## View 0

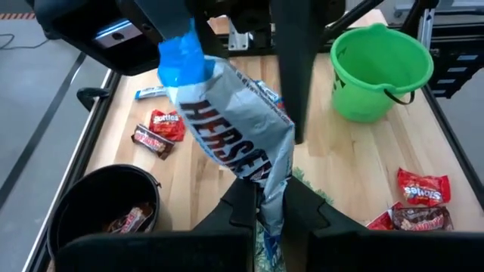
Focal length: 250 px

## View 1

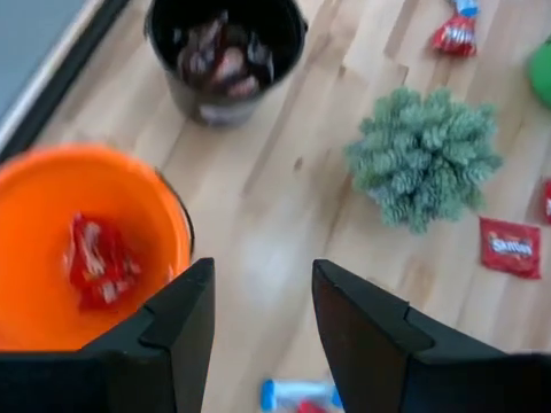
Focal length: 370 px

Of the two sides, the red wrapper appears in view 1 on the left.
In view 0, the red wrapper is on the right.
